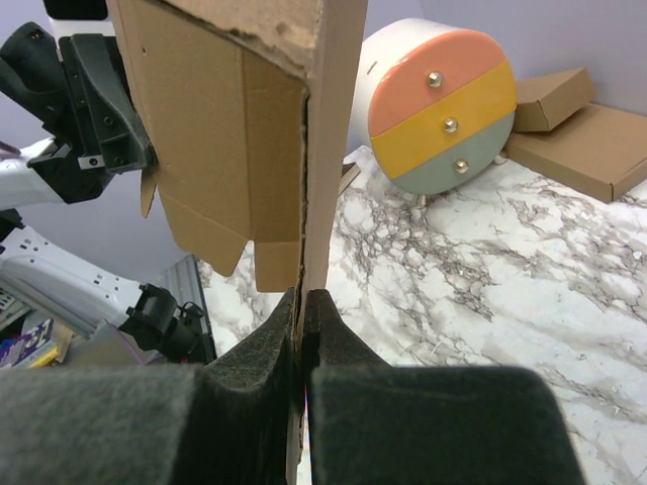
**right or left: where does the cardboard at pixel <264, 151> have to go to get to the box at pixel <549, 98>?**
right

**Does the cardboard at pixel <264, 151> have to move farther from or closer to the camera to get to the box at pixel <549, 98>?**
farther

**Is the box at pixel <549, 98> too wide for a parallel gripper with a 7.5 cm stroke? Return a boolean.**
true

